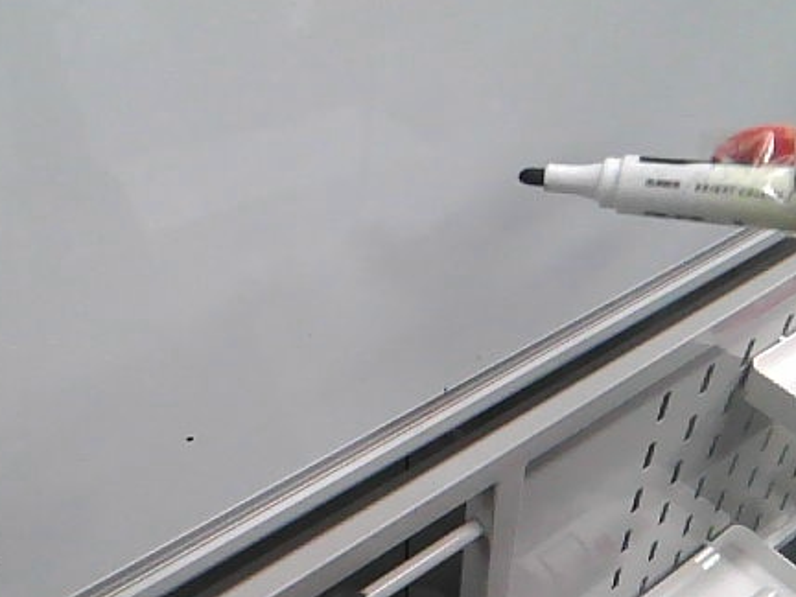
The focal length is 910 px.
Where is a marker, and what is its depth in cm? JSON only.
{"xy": [787, 198], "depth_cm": 21.1}
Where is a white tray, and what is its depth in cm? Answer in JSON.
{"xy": [739, 564], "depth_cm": 74.3}
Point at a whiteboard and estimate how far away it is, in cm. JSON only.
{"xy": [137, 251], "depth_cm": 24.1}
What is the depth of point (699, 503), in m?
0.682
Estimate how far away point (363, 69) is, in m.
0.255
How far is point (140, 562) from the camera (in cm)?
30.9
